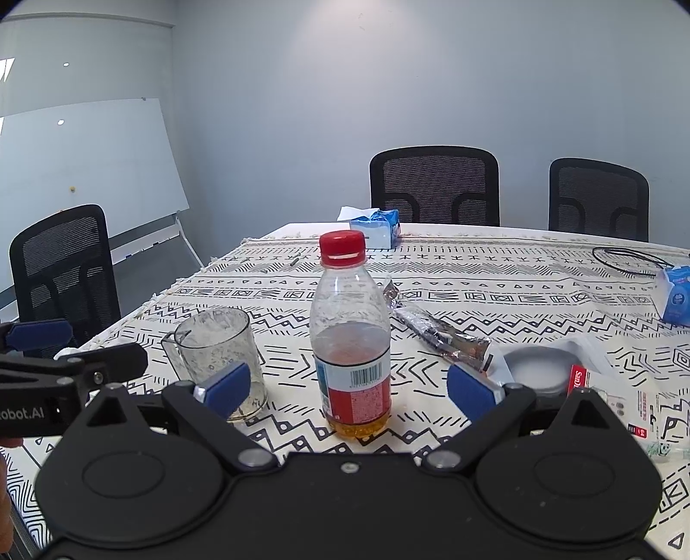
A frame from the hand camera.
foil wrapper in frame ... true
pixel of the red cap ... (342,246)
